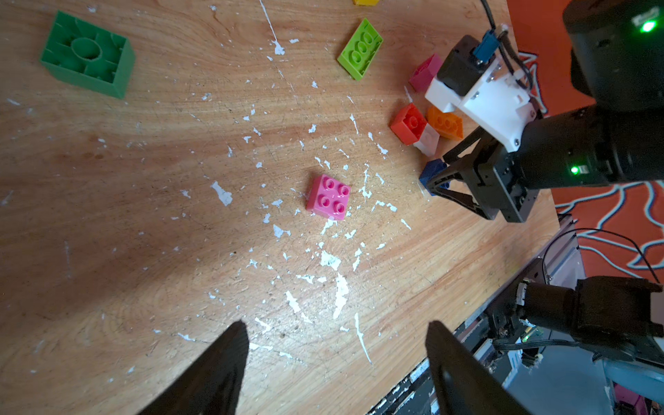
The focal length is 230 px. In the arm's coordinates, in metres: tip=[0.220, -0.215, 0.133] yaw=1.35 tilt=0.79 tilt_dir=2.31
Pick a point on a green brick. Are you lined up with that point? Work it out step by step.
Green brick: pixel (88, 56)
Spot straight below the gripper: (265, 285)
Error right in the picture ≈ -0.119 m
Error up in the picture ≈ 0.140 m
Picture right, in the arm's axes = (cos(yaw), sin(yaw)) = (cos(1.35), sin(1.35)) = (0.219, 0.976)
Picture up, in the arm's axes = (-sin(yaw), cos(yaw)) = (-0.976, 0.219)
Move = error right * picture right + error up * picture up = -0.119 * (0.219, 0.976) + 0.140 * (-0.976, 0.219) = (-0.163, -0.085) m
Goal = tip + move = (0.220, -0.215) + (-0.163, -0.085) = (0.057, -0.300) m
Distance to move = sqrt((-0.163)^2 + (-0.085)^2) = 0.184 m
Lined up (within 0.02 m)? 0.184 >= 0.02, so no
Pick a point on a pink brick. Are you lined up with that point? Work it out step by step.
Pink brick: pixel (330, 193)
Spot straight below the gripper: (265, 285)
Error right in the picture ≈ 0.050 m
Error up in the picture ≈ 0.074 m
Picture right, in the arm's axes = (cos(yaw), sin(yaw)) = (cos(1.35), sin(1.35)) = (0.219, 0.976)
Picture up, in the arm's axes = (-sin(yaw), cos(yaw)) = (-0.976, 0.219)
Move = error right * picture right + error up * picture up = 0.050 * (0.219, 0.976) + 0.074 * (-0.976, 0.219) = (-0.061, 0.065) m
Goal = tip + move = (0.220, -0.215) + (-0.061, 0.065) = (0.159, -0.150) m
Distance to move = sqrt((-0.061)^2 + 0.065^2) = 0.089 m
Lined up (within 0.02 m)? 0.089 >= 0.02, so no
